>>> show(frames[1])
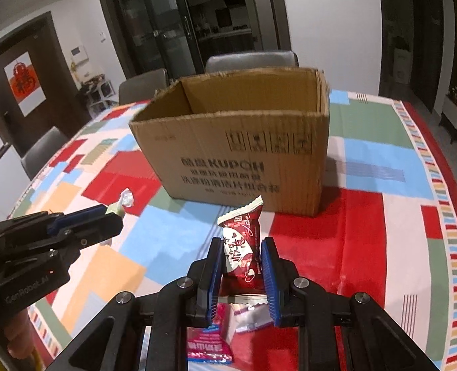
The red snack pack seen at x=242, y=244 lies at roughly 0.112 m from the camera.
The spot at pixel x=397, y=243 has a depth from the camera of 0.193 m.
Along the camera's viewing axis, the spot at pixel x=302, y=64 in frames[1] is 1.124 m out.
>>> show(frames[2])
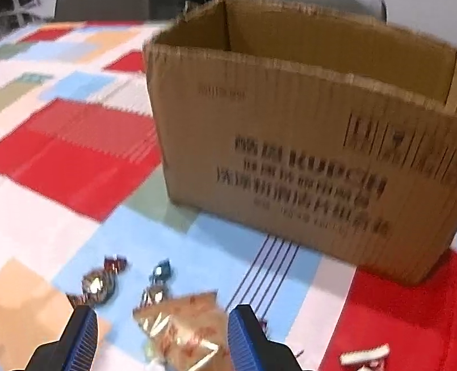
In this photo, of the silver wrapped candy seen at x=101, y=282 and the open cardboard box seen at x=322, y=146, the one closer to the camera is the open cardboard box.
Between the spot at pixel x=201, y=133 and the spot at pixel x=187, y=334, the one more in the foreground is the spot at pixel x=187, y=334.
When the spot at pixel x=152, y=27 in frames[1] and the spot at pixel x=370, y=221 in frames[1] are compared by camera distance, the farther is the spot at pixel x=152, y=27 in frames[1].
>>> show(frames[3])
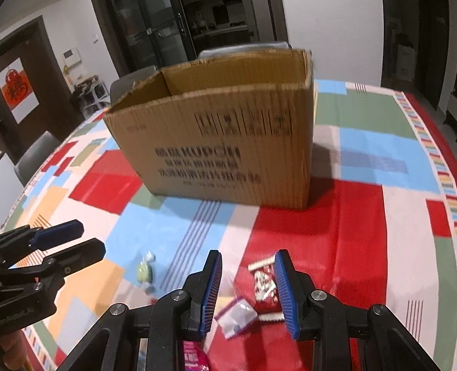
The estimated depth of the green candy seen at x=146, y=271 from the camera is 0.221 m.
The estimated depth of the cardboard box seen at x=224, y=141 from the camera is 0.190 m.
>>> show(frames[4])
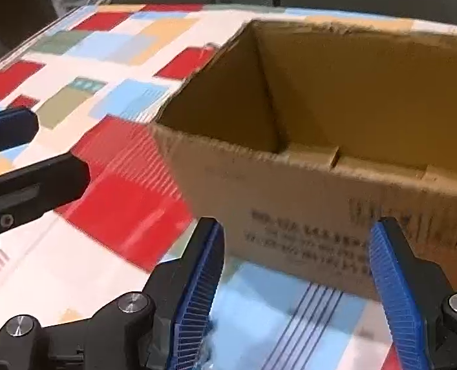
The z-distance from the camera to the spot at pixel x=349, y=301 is 0.295 m.
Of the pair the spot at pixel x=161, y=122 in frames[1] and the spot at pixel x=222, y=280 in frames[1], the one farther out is the spot at pixel x=161, y=122 in frames[1].
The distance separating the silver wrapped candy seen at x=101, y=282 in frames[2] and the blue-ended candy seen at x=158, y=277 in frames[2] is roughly 0.043 m.
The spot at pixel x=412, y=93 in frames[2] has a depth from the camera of 0.291 m.
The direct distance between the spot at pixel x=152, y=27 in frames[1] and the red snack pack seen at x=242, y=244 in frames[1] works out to 1.987 m.
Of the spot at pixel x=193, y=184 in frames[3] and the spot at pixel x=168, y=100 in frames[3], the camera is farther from the spot at pixel x=193, y=184 in frames[3].
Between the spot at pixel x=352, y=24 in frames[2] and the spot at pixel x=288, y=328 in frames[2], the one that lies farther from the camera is the spot at pixel x=352, y=24 in frames[2].
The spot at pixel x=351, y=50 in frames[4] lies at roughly 0.292 m from the camera.
